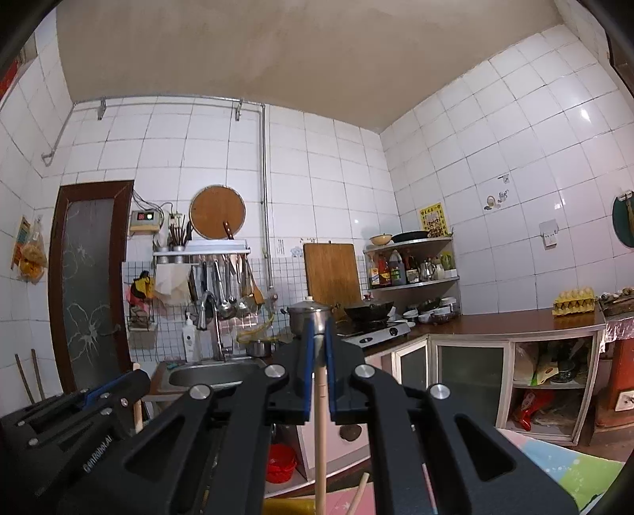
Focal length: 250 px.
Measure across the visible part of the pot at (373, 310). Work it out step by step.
True span ≈ 28.1 cm
Opposite edges: (347, 314), (392, 307)
Span in pixels = sqrt((392 - 347)^2 + (314 - 307)^2) = 46 px
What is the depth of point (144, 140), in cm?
127.1
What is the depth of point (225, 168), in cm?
155.0
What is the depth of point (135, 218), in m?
1.170
